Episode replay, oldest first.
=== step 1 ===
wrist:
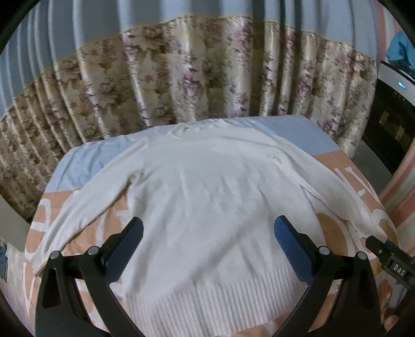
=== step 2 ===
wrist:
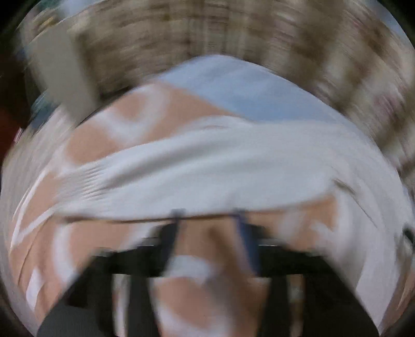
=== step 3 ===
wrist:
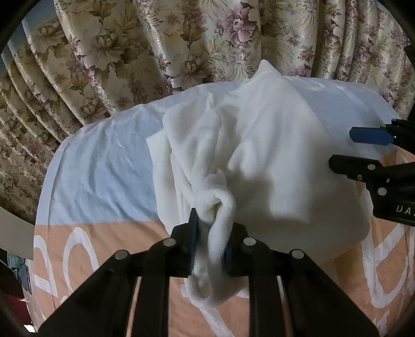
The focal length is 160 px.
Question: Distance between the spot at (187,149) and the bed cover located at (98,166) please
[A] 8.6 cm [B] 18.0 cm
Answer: B

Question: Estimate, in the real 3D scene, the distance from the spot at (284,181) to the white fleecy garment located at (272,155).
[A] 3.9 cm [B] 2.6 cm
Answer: B

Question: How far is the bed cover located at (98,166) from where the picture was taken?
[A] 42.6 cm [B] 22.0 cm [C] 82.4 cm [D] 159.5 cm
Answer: B

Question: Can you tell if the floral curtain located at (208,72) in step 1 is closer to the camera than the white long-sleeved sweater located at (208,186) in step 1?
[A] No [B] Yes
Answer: A

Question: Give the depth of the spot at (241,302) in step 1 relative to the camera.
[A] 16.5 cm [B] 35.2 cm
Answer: A

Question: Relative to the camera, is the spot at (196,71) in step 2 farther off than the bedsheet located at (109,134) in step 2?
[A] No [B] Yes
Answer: B

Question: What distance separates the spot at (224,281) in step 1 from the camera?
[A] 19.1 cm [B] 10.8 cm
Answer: A

